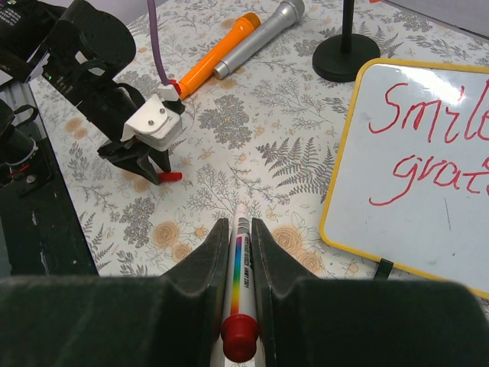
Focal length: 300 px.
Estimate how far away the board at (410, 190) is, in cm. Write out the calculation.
Real size ≈ 21.2 cm
Opposite edges: (403, 269), (422, 63)
Size in the image = sqrt((422 - 403)^2 + (269 - 63)^2) = 207 px
Depth = focal length * real size / size in the image = 300 * 21.2 / 207 = 30.7 cm
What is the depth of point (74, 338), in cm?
3.1
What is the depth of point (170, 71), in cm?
63.5
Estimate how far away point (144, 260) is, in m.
0.420
